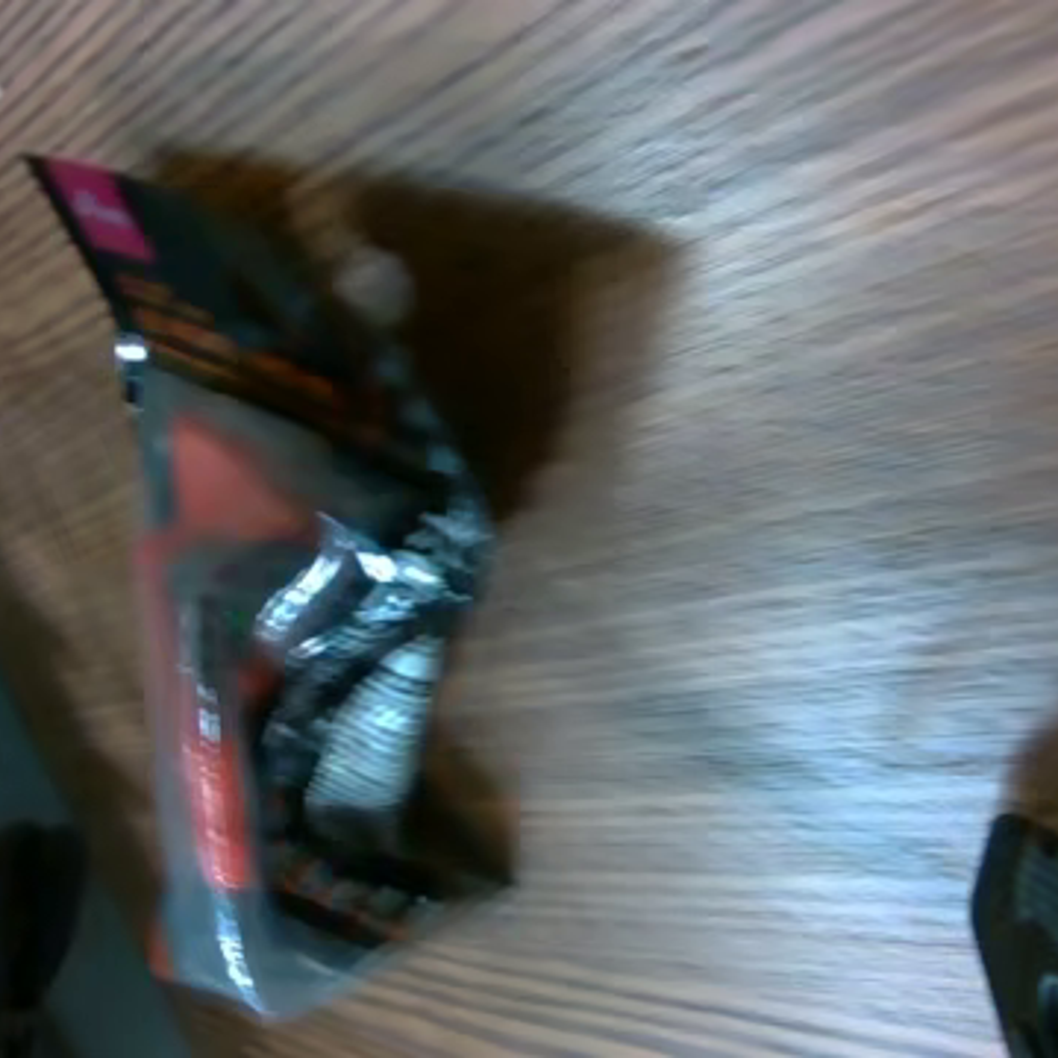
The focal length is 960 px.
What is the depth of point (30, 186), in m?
0.15
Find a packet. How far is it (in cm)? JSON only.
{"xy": [315, 545], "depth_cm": 11.2}
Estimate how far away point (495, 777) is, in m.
0.14
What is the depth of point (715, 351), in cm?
9.7
